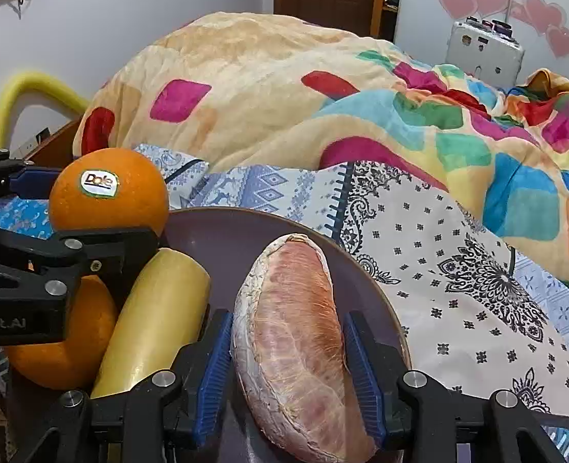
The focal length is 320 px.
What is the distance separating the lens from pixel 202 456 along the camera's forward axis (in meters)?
0.101

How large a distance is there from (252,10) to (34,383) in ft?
8.701

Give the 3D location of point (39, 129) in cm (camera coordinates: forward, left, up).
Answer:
(92.8, 96.9, 41.7)

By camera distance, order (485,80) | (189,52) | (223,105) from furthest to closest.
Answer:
(485,80), (189,52), (223,105)

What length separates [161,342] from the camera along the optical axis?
109 mm

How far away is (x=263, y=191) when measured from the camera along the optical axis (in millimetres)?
318

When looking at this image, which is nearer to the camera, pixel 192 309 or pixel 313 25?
pixel 192 309

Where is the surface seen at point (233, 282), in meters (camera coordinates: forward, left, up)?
(0.166, 0.027, -0.027)

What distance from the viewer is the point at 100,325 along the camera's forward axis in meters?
0.112

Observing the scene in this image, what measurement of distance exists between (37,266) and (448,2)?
76.67 inches

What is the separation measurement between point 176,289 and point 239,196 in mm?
208

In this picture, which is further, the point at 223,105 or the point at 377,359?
the point at 223,105

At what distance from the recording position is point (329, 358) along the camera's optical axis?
0.099 m

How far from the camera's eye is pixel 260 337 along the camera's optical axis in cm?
9.8

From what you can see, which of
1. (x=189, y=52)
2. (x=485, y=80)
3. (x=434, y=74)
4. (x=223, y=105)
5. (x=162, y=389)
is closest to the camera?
(x=162, y=389)

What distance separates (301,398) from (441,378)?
0.086 meters

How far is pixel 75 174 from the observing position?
122 millimetres

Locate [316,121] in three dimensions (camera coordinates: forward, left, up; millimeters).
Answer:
(331, -34, 120)

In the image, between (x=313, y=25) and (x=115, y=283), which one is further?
(x=313, y=25)

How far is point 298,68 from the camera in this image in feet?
1.549

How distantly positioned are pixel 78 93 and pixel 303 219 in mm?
1307

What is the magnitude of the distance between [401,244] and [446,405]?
0.650 feet

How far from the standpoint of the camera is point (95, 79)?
3.581 ft
